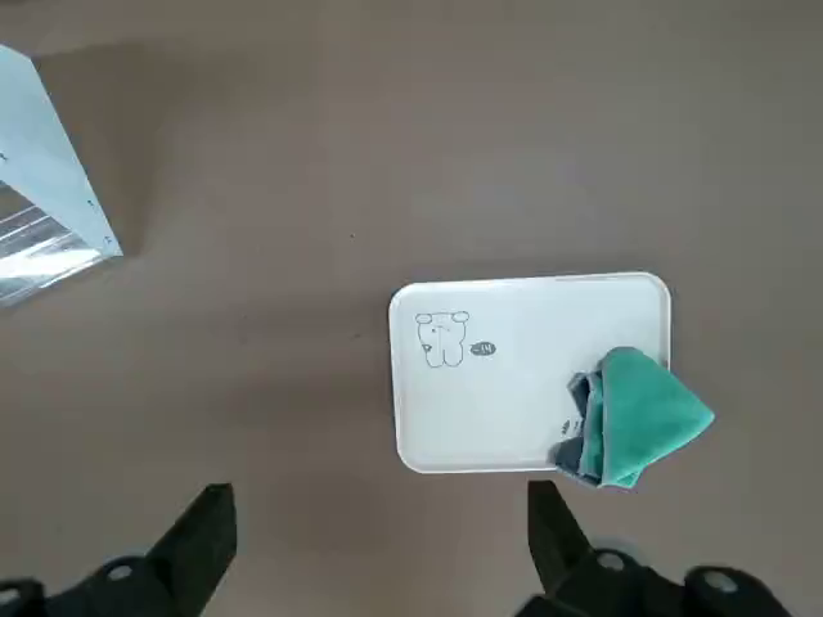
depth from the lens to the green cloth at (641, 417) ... 20.3 in
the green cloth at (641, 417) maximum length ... 6.4 in
